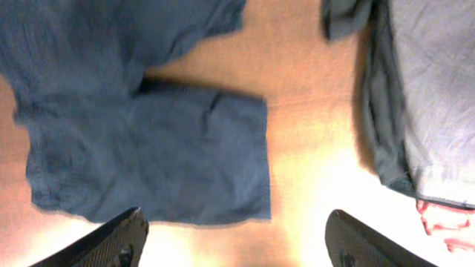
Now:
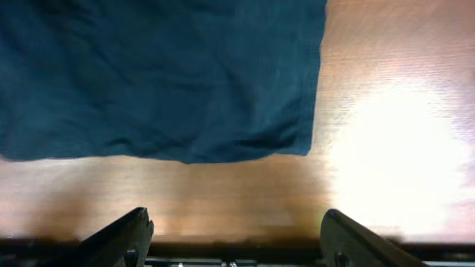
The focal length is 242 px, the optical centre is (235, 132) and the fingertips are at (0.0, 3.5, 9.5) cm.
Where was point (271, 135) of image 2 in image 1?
[247, 206]
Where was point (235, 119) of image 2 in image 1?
[226, 196]
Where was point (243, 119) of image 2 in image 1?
[230, 196]
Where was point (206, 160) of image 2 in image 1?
[210, 225]
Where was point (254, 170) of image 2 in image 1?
[240, 235]
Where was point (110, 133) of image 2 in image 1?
[154, 205]
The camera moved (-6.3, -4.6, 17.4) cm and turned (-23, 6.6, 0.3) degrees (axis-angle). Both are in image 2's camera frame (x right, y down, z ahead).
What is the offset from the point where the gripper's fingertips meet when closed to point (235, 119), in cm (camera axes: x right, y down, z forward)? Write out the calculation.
In image 1: (226, 196)
Lens distortion: small
Without the rotation = (226, 196) rotated by (23, -6.6, -0.3) degrees = (198, 97)
Disparity in x = 198 - 235 = -37 px
Pixels from centre = 198 - 235 = -37 px
Depth = (focal length * move right - pixels from centre * move ahead) / disparity = (242 * (-6.3) - (-37) * 17.4) / (-37) = (-1524.6 - (-643.8)) / (-37) = -880.8 / (-37) = 23.8 cm
Right of the camera = (x - centre x) * depth / focal length = (235 - 235) * 23.8 / 242 = 0.0 cm
Down from the camera = (y - centre y) * depth / focal length = (119 - 132) * 23.8 / 242 = -1.3 cm
Offset = (right, down, depth) - fingertips = (0.0, -1.3, 23.8) - (0.0, 3.5, 9.5) = (0.0, -4.8, 14.3) cm
Would closing now pinch that exact spot? no
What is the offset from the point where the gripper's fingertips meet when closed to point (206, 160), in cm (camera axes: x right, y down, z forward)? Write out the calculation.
In image 1: (210, 225)
Lens distortion: small
Without the rotation = (210, 225) rotated by (23, -6.6, -0.3) degrees = (184, 124)
Disparity in y = 124 - 160 = -36 px
Pixels from centre = 124 - 132 = -8 px
Depth = (focal length * move down - pixels from centre * move ahead) / disparity = (242 * (-4.6) - (-8) * 17.4) / (-36) = (-1113.2 - (-139.2)) / (-36) = -974 / (-36) = 27.1 cm
Right of the camera = (x - centre x) * depth / focal length = (206 - 235) * 27.1 / 242 = -3.2 cm
Down from the camera = (y - centre y) * depth / focal length = (160 - 132) * 27.1 / 242 = 3.1 cm
Offset = (right, down, depth) - fingertips = (-3.2, 3.1, 27.1) - (0.0, 3.5, 9.5) = (-3.2, -0.4, 17.6) cm
Would closing now pinch that exact spot? no
